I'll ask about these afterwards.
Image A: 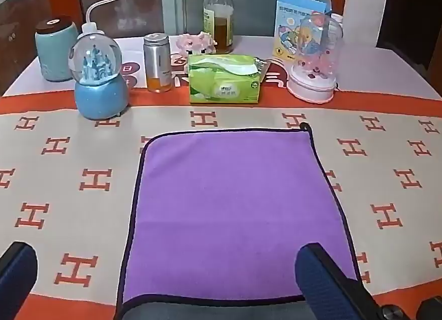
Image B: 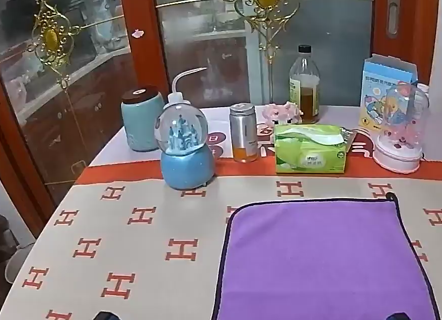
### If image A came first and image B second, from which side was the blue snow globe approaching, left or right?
Left

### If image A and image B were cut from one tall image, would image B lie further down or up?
Up

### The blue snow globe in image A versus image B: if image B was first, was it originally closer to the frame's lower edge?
Yes

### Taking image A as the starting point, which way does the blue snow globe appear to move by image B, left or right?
Right

